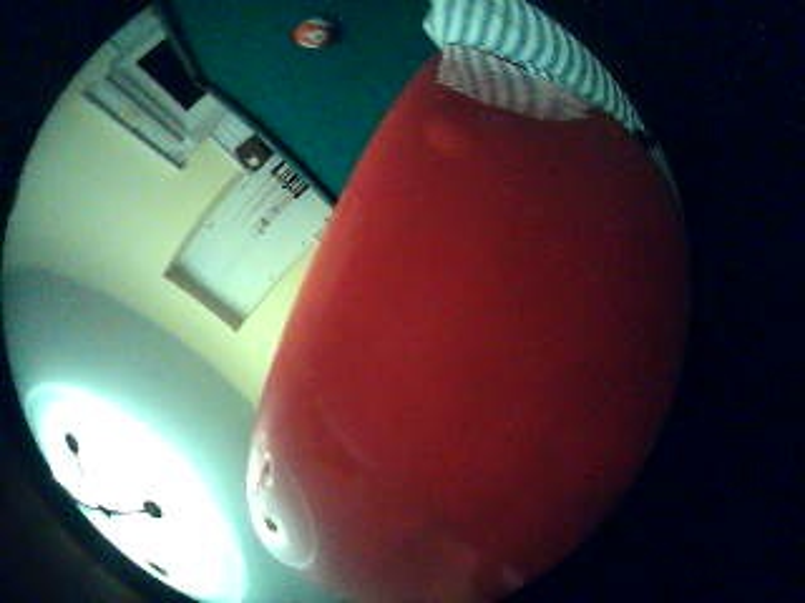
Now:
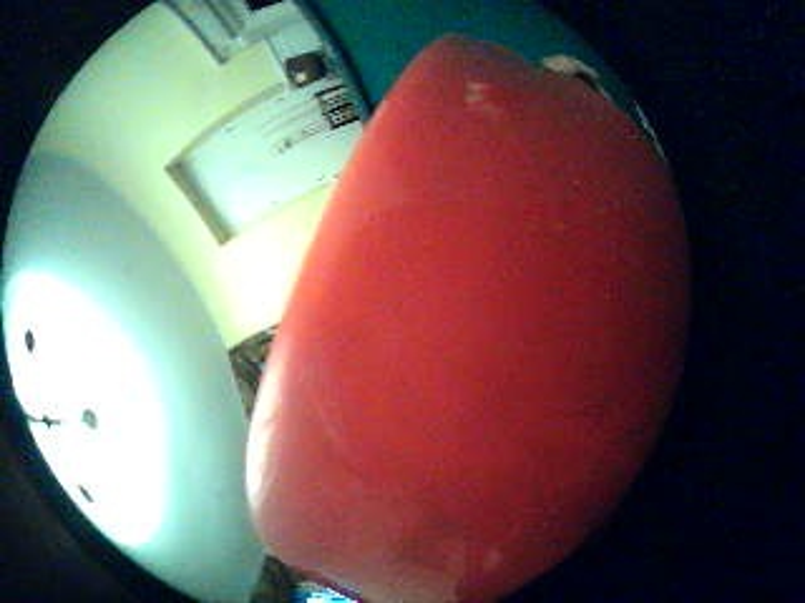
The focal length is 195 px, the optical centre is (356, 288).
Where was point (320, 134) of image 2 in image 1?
[288, 206]
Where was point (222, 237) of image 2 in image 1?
[235, 323]
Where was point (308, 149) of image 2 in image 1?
[284, 222]
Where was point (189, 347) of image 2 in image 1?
[234, 433]
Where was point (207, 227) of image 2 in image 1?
[218, 318]
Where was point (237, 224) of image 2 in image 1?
[245, 308]
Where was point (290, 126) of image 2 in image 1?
[261, 207]
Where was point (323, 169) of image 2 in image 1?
[303, 235]
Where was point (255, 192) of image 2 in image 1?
[251, 274]
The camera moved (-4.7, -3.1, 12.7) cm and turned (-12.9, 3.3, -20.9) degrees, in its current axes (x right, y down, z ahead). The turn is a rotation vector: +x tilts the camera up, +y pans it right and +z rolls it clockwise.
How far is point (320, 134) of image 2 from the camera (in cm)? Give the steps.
In image 1: (288, 206)
Lens distortion: too large to triangulate
Depth by eye ≈ 199.5 cm
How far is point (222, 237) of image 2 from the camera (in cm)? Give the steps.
In image 1: (235, 323)
Lens distortion: too large to triangulate
Depth by eye ≈ 249.4 cm
